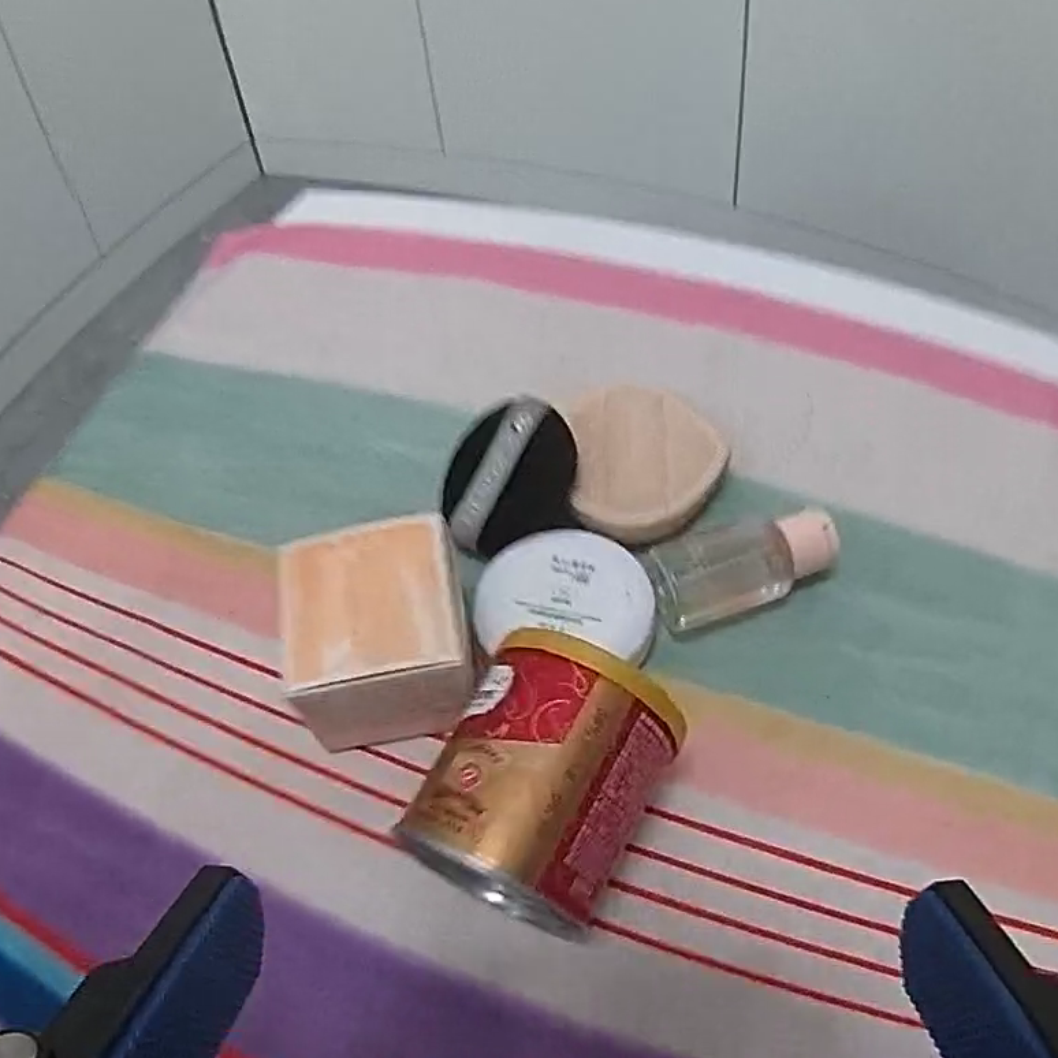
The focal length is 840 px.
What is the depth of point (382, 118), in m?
1.112
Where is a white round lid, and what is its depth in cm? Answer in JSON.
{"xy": [573, 584], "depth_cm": 26.0}
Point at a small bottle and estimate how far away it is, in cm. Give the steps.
Position in the image: (725, 572)
Edge pixels: (656, 595), (837, 530)
Span in the image = sqrt((837 - 656)^2 + (595 - 530)^2) = 192 px
Real span: about 6.2 cm
Distance = focal length * real span / span in the image = 840 * 6.2 / 192 = 27.1 cm
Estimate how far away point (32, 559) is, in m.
0.301
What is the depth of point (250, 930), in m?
0.108
